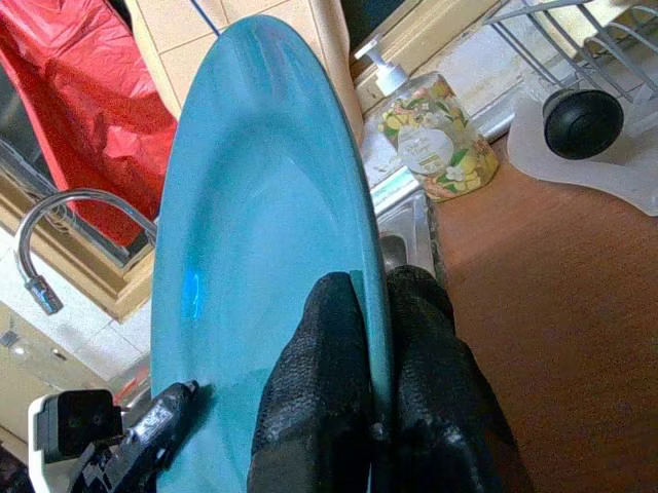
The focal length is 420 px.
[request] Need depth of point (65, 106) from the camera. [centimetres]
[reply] Depth: 68.1 centimetres.
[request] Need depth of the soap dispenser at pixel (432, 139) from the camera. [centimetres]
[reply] Depth: 42.2 centimetres.
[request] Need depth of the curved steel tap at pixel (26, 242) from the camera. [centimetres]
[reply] Depth: 59.6 centimetres.
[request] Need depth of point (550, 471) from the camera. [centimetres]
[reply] Depth: 18.1 centimetres.
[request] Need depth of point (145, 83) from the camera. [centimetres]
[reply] Depth: 64.8 centimetres.
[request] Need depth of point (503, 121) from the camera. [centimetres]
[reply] Depth: 47.8 centimetres.
